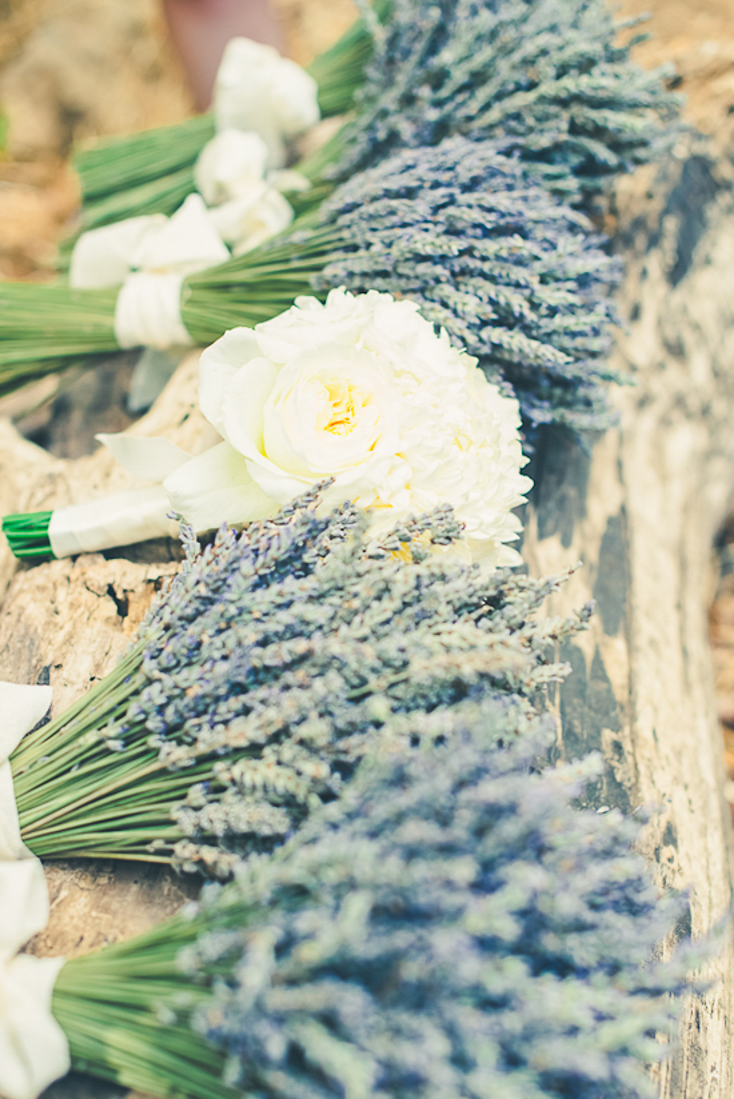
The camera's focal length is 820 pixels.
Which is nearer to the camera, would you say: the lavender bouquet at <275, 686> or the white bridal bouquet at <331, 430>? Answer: the lavender bouquet
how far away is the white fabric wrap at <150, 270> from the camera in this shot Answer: 20.9 inches
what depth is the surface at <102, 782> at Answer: 13.4 inches
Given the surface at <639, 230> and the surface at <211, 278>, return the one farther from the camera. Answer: the surface at <639, 230>
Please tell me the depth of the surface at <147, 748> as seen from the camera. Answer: 13.4 inches
